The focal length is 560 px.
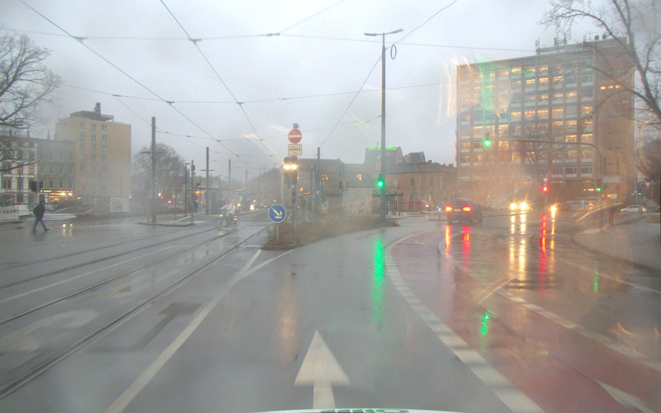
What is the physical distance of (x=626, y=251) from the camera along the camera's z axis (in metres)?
18.8

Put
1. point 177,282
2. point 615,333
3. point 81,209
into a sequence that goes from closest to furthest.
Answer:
point 615,333 → point 177,282 → point 81,209

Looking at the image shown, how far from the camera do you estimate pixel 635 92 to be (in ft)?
92.0

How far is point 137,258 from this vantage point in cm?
1576

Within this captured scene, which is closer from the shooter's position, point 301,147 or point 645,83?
point 301,147

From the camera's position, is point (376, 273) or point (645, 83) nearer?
point (376, 273)

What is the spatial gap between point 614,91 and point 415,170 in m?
20.2

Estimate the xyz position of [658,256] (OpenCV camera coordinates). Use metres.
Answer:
(9.73, 1.53, 16.75)

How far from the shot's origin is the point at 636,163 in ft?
107

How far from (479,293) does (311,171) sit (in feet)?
31.6

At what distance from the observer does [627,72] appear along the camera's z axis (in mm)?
26937

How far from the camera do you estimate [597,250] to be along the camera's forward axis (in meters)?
20.1

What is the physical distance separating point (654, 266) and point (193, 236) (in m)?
13.7

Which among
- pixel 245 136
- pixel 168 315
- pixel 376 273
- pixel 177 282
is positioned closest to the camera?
pixel 168 315

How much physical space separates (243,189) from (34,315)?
35.4 feet

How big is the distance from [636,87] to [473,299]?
22.6m

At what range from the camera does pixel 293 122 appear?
1878 centimetres

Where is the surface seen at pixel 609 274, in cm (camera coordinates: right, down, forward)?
(672, 168, 1364)

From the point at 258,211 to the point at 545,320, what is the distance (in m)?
12.4

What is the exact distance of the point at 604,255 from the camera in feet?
62.2

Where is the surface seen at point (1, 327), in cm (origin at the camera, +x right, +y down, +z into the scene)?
(-420, 149, 697)

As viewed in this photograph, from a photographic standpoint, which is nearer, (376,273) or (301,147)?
(376,273)

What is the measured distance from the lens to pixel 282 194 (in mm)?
23133
